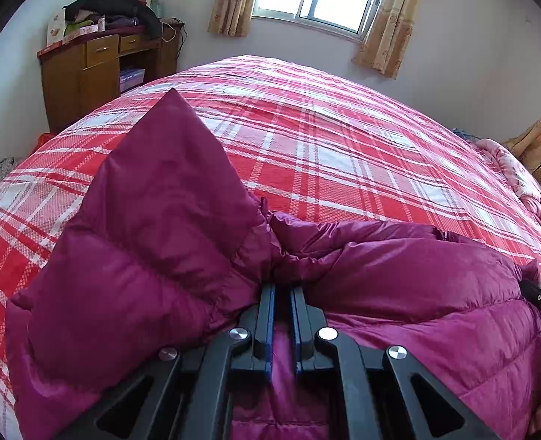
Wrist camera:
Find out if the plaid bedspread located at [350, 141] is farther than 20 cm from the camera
yes
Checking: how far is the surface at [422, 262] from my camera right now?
11.8 cm
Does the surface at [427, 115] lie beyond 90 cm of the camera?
yes
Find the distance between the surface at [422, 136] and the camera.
51.4 cm
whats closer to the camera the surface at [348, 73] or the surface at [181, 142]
the surface at [181, 142]
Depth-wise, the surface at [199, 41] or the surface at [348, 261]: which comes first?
the surface at [348, 261]
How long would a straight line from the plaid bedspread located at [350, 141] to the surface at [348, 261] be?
24.4 cm
